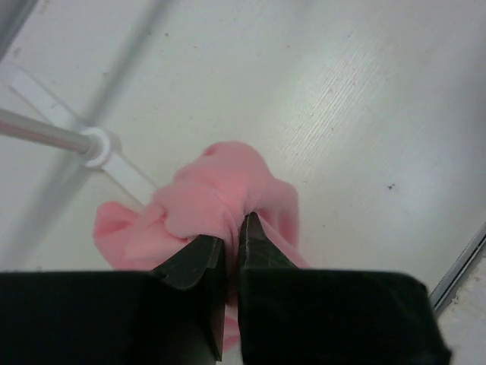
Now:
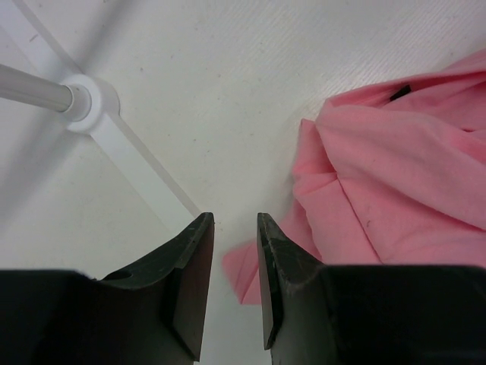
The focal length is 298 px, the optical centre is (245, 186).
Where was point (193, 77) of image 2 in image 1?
[172, 120]
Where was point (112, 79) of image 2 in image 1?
[113, 128]
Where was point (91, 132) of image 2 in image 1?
[103, 166]
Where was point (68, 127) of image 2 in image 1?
[85, 164]
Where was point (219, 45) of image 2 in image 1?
[188, 98]
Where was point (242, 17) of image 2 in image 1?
[201, 79]
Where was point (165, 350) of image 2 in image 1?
on the gripper
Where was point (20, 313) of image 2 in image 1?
on the gripper
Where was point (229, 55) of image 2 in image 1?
[196, 104]
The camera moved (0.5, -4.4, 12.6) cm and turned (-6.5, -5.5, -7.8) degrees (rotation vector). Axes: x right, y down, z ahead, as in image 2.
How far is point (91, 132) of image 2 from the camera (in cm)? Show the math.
In image 1: (103, 166)
Lens distortion: small
With the camera's turn undone = (103, 166) rotated by (6.5, 5.5, 7.8) degrees = (141, 116)
Disparity in x = 141 - 91 = 50 px
Pixels from centre = 141 - 245 = -104 px
Depth = (focal length * move right - pixels from centre * move ahead) / disparity = (298 * 0.5 - (-104) * 12.6) / 50 = (149 - (-1310.4)) / 50 = 1459.4 / 50 = 29.2 cm
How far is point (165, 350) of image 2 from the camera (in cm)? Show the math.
In image 1: it moves with the camera, so can't triangulate
Depth: about 7.2 cm
